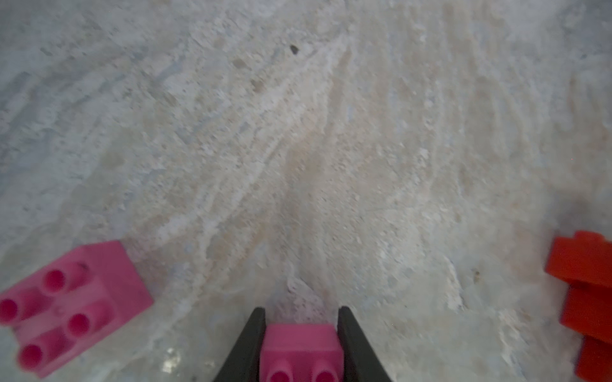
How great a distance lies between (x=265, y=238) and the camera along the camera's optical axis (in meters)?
0.101

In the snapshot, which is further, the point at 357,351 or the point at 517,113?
the point at 517,113

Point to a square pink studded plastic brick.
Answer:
[299,344]

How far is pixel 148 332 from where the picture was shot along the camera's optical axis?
9.5cm

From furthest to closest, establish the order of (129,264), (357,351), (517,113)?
(517,113)
(129,264)
(357,351)

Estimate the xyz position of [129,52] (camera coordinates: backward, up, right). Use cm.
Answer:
(-10.3, 6.4, -8.2)

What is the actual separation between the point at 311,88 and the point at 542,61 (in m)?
0.132

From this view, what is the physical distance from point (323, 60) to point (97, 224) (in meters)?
0.130

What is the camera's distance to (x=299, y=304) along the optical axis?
10.0 centimetres

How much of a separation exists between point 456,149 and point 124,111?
0.165 meters

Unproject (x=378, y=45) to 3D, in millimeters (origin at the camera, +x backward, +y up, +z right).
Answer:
(-112, 73, 40)

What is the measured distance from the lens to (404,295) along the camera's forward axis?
104 millimetres

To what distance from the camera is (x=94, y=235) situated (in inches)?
3.78

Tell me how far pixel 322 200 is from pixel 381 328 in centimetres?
6.4

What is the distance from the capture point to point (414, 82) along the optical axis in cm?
11.3

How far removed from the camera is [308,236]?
10.3 cm

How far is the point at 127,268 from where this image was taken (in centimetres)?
9.2

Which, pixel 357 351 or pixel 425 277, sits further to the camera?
pixel 425 277
